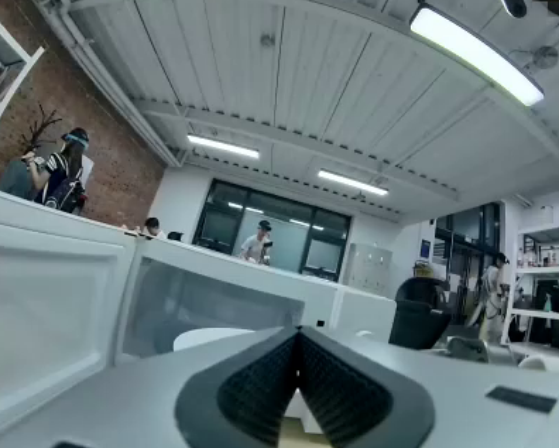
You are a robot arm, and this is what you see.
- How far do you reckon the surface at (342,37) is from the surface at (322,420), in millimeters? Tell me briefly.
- Between the surface at (342,37) and the surface at (322,420), the distance is 2283 mm.
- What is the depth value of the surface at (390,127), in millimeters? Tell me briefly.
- The surface at (390,127) appears at a camera distance of 2346 mm.
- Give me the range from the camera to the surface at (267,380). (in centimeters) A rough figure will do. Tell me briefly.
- The distance between the lens and the surface at (267,380) is 8 cm.
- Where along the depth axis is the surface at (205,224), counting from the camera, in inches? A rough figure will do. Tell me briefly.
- The camera is separated from the surface at (205,224) by 170 in.
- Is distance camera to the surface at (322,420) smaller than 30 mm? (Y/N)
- N
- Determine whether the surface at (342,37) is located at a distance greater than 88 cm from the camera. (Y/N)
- Y
